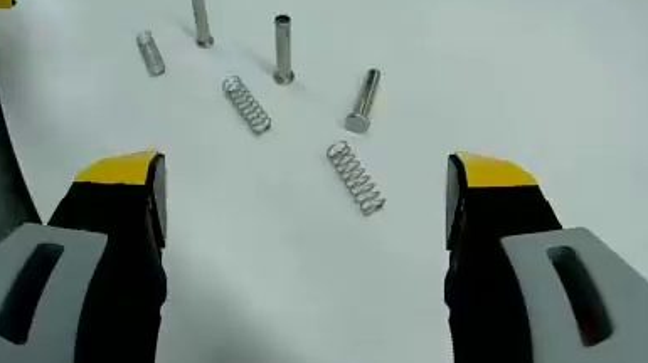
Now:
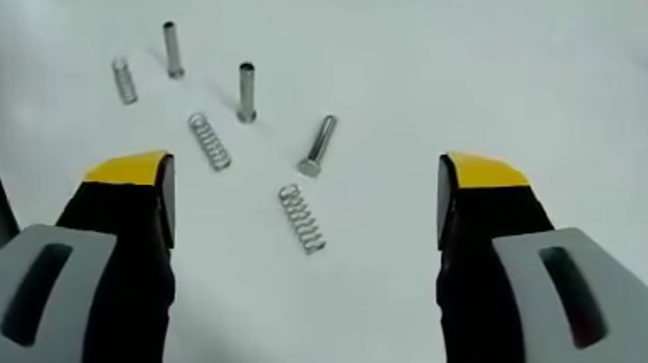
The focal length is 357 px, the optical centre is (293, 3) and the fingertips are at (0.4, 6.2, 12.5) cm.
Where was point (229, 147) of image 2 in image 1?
[268, 109]
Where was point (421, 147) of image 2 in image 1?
[463, 103]
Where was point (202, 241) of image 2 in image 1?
[243, 209]
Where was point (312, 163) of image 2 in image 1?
[360, 118]
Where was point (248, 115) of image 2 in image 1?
[285, 76]
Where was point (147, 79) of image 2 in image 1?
[174, 50]
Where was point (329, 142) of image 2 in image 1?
[374, 95]
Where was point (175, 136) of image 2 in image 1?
[209, 104]
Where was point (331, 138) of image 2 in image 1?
[376, 92]
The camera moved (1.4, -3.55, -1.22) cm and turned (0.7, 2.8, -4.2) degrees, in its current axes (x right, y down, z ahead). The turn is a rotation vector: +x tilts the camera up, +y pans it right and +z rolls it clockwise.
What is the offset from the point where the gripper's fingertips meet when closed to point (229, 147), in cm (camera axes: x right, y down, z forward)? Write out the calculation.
Same point in image 1: (268, 109)
Lens distortion: too large to triangulate
Estimated depth: about 26.9 cm
Right of the camera: about -5.1 cm
Down from the camera: about 11.6 cm
Offset = (right, down, depth) - fingertips = (-5.1, 11.6, 26.9) - (0.4, 6.2, 12.5) = (-5.5, 5.4, 14.4) cm
Would the fingertips close on that exact spot? no
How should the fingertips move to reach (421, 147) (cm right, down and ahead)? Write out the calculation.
Same point in image 1: (463, 103)
Lens distortion: too large to triangulate
Estimated depth: about 28.0 cm
Right of the camera: about 11.2 cm
Down from the camera: about 12.6 cm
Offset = (right, down, depth) - fingertips = (11.2, 12.6, 28.0) - (0.4, 6.2, 12.5) = (10.8, 6.4, 15.5) cm
Would the fingertips close on that exact spot? no
